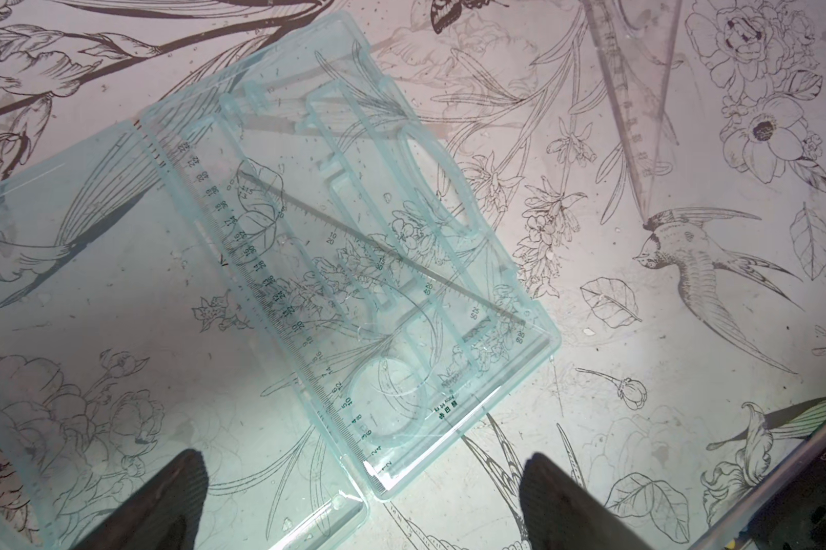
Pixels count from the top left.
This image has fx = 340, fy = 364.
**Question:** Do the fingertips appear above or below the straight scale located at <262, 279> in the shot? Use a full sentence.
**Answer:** In the shot, the fingertips are below the straight scale located at <262, 279>.

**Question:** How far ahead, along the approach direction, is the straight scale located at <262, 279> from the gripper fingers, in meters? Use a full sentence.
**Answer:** Measured along the approach axis, the fingertips are short of the straight scale located at <262, 279> by 0.123 m.

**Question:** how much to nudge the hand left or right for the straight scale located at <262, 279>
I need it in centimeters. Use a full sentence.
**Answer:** The off-center distance of the straight scale located at <262, 279> from the gripper centerline is 6.3 cm to the left.

